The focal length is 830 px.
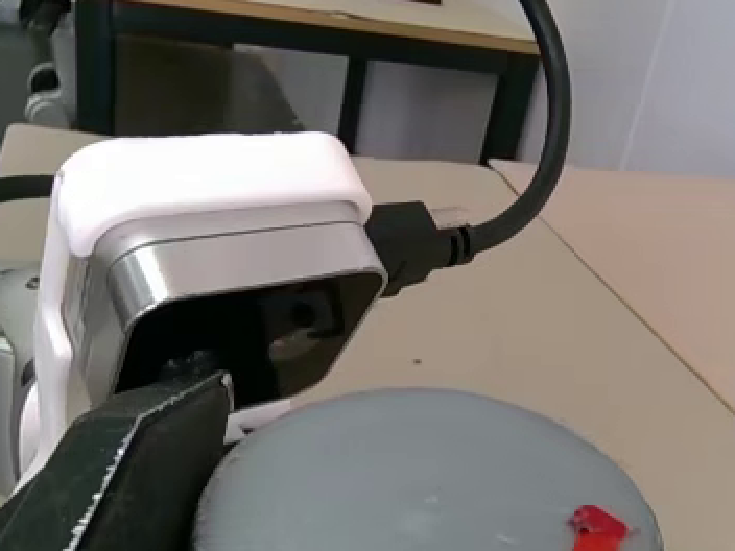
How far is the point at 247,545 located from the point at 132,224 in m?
0.062

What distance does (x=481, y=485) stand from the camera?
78mm

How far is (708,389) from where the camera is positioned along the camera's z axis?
47.3 cm

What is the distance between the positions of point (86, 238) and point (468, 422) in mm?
63

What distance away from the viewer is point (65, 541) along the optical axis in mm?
62

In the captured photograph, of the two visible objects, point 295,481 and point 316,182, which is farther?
point 316,182

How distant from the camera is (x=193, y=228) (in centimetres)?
12.3

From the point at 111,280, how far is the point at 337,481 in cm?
5.7

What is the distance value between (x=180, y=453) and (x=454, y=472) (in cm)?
2.7

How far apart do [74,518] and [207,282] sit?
0.058 metres

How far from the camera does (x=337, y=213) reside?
0.442 ft

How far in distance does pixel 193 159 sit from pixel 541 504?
2.95 inches

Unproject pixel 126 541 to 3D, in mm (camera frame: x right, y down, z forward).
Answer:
(-19, 22, 67)

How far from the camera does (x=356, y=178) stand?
13.9 centimetres

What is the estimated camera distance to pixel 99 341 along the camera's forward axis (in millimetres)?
126

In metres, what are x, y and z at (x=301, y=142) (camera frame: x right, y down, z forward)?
(-0.010, -0.022, 0.137)

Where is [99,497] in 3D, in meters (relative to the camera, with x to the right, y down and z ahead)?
(-0.021, 0.018, 0.066)

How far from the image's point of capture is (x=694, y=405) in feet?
1.482

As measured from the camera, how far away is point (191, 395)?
89 millimetres
